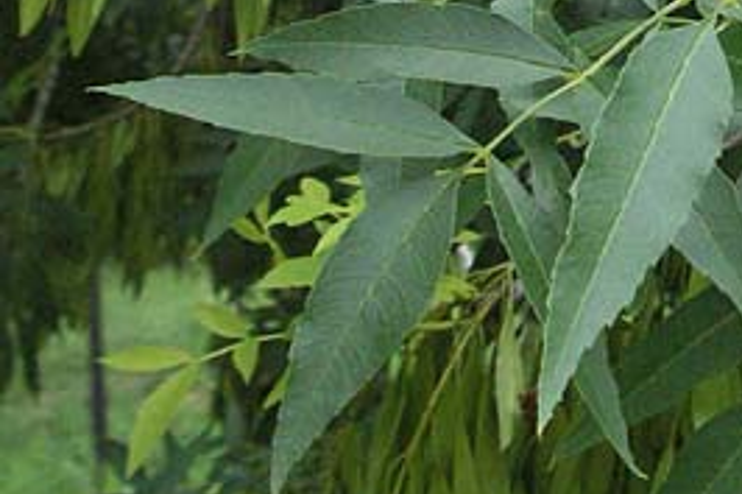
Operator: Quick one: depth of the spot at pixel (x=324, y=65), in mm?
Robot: 510 millimetres
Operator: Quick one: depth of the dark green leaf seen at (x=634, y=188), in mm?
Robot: 459 millimetres
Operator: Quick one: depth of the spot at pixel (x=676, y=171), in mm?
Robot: 462 millimetres
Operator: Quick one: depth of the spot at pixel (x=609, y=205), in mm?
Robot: 457 millimetres
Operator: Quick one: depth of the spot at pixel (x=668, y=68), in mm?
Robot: 475 millimetres
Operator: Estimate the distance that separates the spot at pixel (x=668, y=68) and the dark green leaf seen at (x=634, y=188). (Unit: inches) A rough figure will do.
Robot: 1 inch
